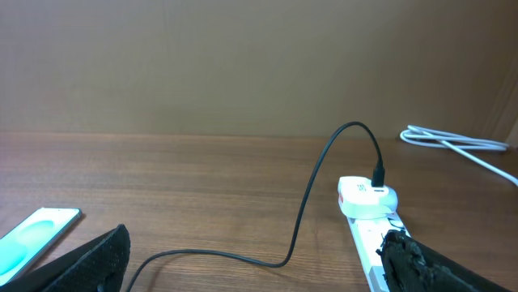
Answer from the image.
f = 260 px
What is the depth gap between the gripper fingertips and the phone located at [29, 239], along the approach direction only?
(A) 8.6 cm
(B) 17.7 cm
(B) 17.7 cm

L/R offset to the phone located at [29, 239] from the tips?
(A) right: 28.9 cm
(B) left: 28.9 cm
(B) left: 28.9 cm

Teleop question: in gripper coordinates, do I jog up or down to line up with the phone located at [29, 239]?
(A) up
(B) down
(B) down

